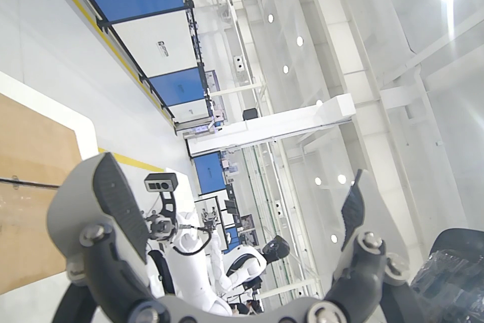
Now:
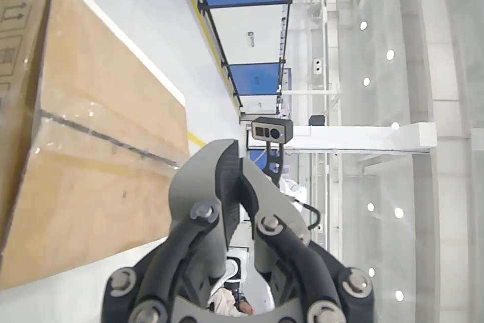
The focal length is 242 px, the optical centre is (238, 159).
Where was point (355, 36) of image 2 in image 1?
[266, 30]
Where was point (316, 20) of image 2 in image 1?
[226, 20]
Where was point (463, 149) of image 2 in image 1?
[378, 110]
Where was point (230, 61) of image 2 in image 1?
[148, 74]
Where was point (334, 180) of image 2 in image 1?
[279, 165]
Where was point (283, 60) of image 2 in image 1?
[202, 63]
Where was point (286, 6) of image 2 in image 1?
[189, 11]
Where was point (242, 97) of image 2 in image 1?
[171, 108]
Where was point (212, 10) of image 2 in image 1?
[114, 26]
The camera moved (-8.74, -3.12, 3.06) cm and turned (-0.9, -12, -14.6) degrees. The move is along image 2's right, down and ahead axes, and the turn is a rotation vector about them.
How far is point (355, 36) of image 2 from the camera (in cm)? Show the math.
Same point in image 1: (266, 30)
Lens distortion: small
Corrected for the turn = (266, 30) rotated by (0.9, 12, 14.6) degrees = (355, 36)
Shift in x = 355 - 355 = 0 px, too small to triangulate
Estimated depth ≈ 705.4 cm
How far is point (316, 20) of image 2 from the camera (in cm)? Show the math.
Same point in image 1: (226, 20)
Lens distortion: small
Corrected for the turn = (226, 20) rotated by (0.9, 12, 14.6) degrees = (314, 19)
Shift in x = 314 - 316 = -2 px, too small to triangulate
Estimated depth ≈ 659.4 cm
